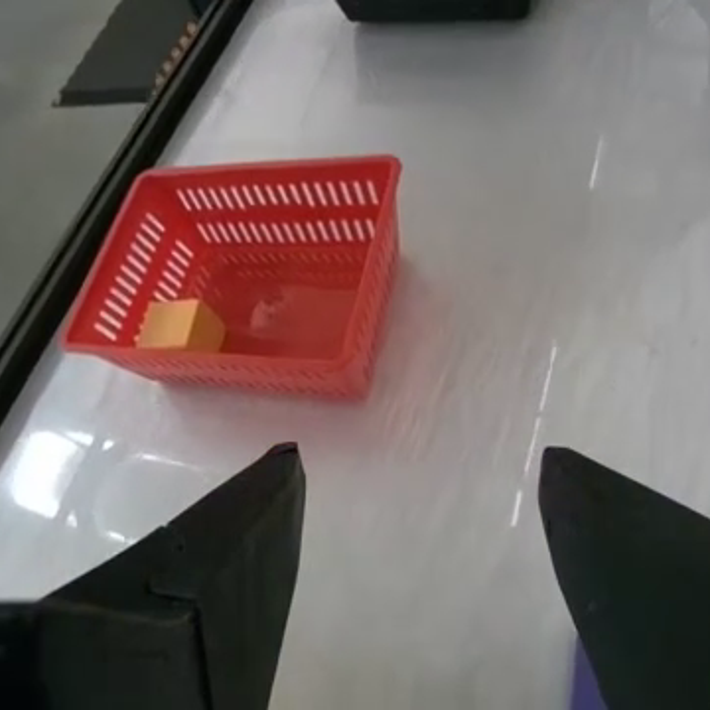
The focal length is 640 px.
**Question:** How far left or right of the fingertips is the orange block?
**Answer:** It's 10.1 centimeters left.

**Question:** How far left or right of the fingertips is the red basket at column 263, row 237?
**Answer:** It's 6.7 centimeters left.

**Question:** What's the remaining forward stroke to the red basket?
**Answer:** That'd be 25.4 centimeters.

**Question:** Still short of the orange block after the jaws advance 49 centimeters straight ahead? (Y/N)
**Answer:** N

